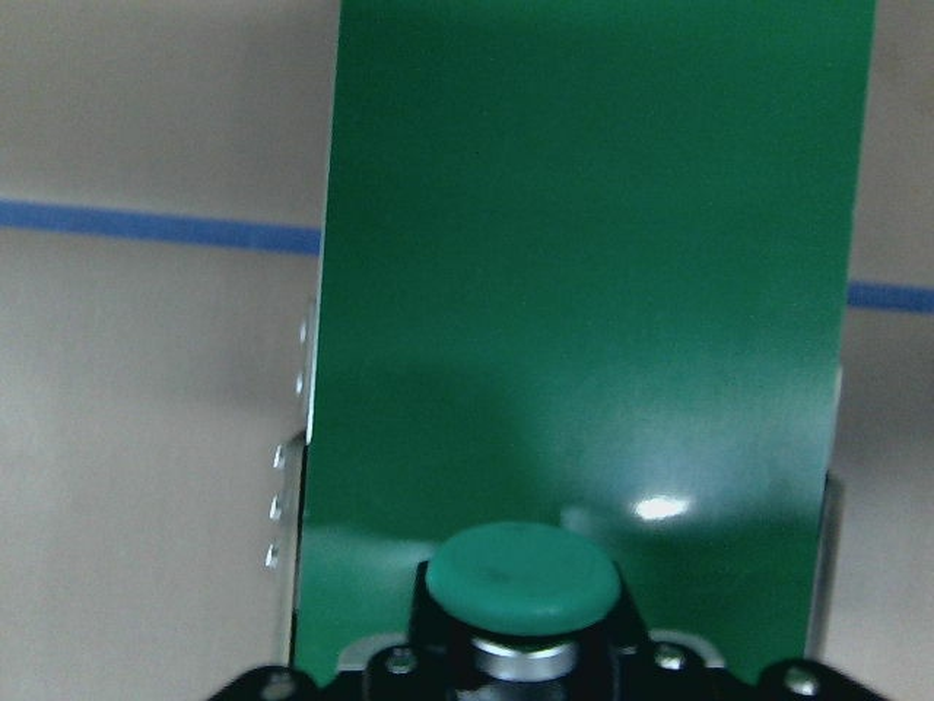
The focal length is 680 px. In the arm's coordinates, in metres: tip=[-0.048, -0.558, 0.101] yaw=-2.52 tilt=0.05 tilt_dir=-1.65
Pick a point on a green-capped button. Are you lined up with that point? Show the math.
Green-capped button: pixel (524, 574)
Where the gripper would land: (523, 595)
Error right in the picture ~ -0.002 m
Error up in the picture ~ 0.011 m
Picture right, in the arm's axes = (cos(yaw), sin(yaw)) = (cos(-2.52), sin(-2.52)) = (-0.813, -0.582)
Picture up, in the arm's axes = (-sin(yaw), cos(yaw)) = (0.582, -0.813)
Move = error right * picture right + error up * picture up = -0.002 * (-0.813, -0.582) + 0.011 * (0.582, -0.813) = (0.008, -0.008) m
Target = tip + move = (-0.048, -0.558) + (0.008, -0.008) = (-0.040, -0.566) m
Distance to move = sqrt(0.008**2 + (-0.008)**2) = 0.011 m
Lined up (within 0.02 m)? 0.011 < 0.02, so yes
